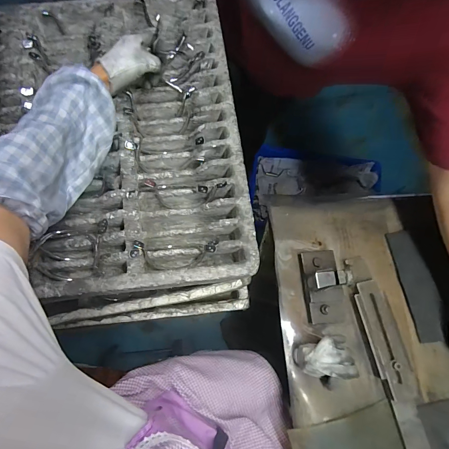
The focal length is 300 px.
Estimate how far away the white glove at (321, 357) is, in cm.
51.8
